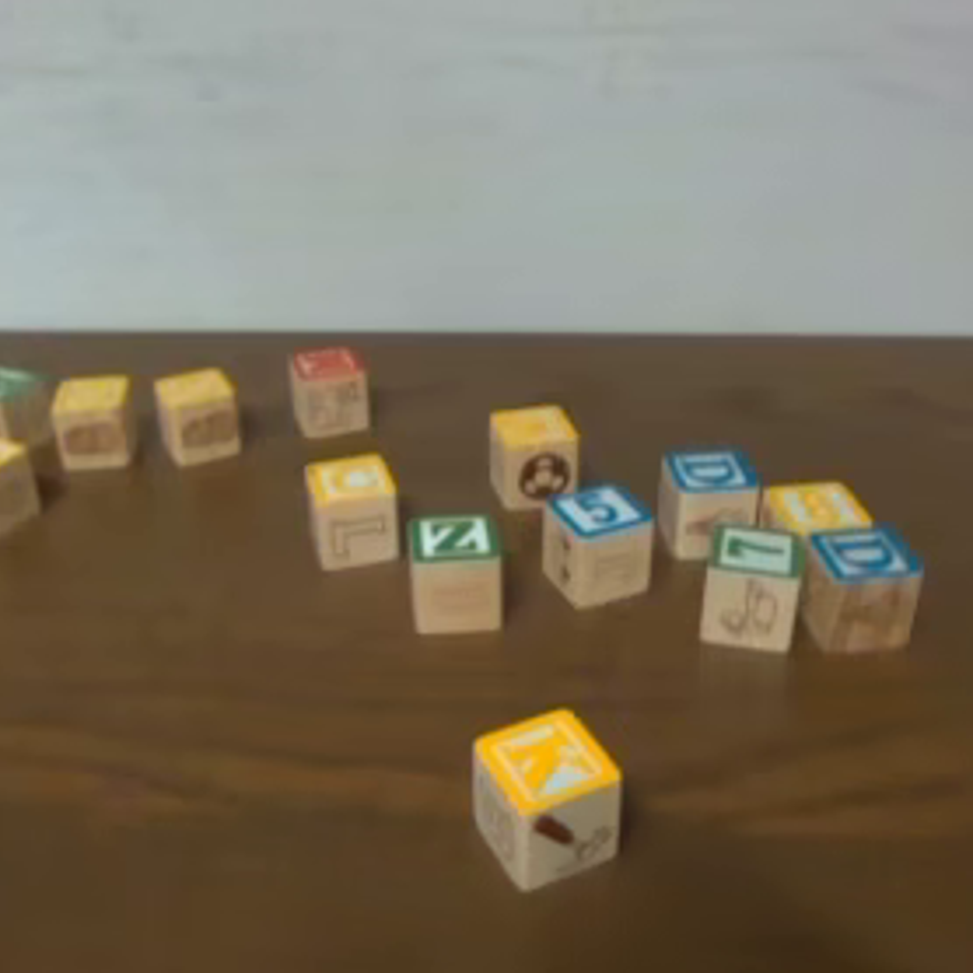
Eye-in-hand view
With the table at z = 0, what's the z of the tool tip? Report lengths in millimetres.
The drop is 166 millimetres.

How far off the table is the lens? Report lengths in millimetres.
The camera is at 245 millimetres.

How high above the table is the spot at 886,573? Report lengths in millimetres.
It's 30 millimetres up.

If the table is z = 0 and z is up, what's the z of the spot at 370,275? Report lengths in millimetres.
Its height is 33 millimetres.

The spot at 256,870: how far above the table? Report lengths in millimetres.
Its height is 0 millimetres.

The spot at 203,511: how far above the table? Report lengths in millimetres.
Its height is 0 millimetres.

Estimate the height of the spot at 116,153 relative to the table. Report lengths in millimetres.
Its height is 100 millimetres.

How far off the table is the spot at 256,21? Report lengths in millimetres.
Its height is 162 millimetres.

